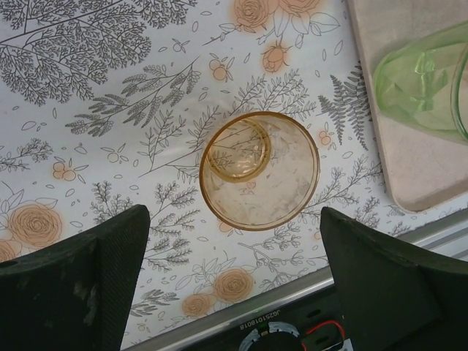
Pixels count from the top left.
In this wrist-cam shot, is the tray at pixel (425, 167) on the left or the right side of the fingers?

right

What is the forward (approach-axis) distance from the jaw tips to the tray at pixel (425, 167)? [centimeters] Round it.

11 cm

